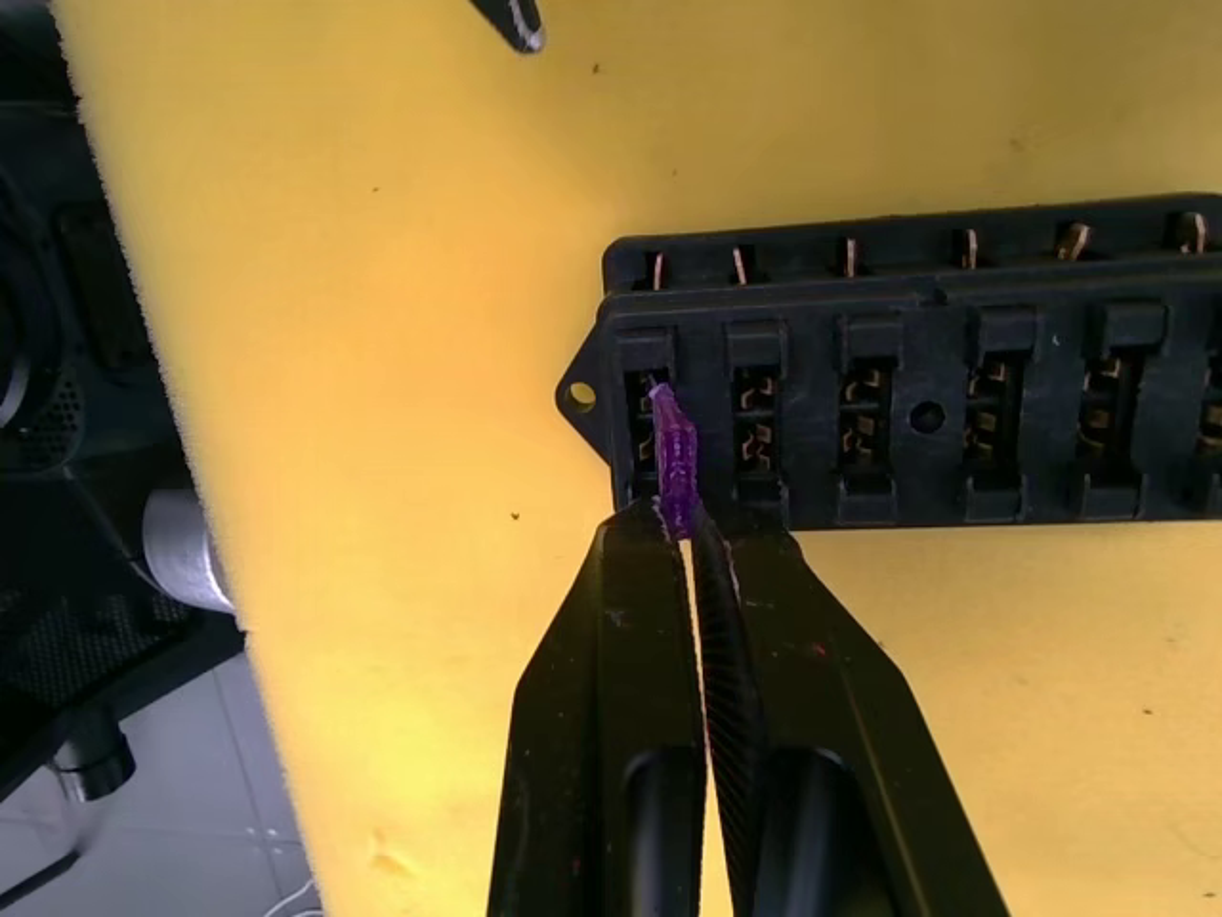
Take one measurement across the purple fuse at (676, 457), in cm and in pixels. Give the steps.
Real span ≈ 2.1 cm
Edges: (669, 385), (685, 537)
Span in pixels = √((685 - 669)² + (537 - 385)²) = 153 px
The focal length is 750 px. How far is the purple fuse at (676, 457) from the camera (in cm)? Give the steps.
Distance from the camera = focal length × real span / span in pixels = 750 × 2.1 / 153 = 10.3 cm
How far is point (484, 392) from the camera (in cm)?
12.9
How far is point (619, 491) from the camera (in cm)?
10.8
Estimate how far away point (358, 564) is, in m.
0.149
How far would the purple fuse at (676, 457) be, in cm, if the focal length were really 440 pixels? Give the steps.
Distance from the camera = focal length × real span / span in pixels = 440 × 2.1 / 153 = 6.0 cm
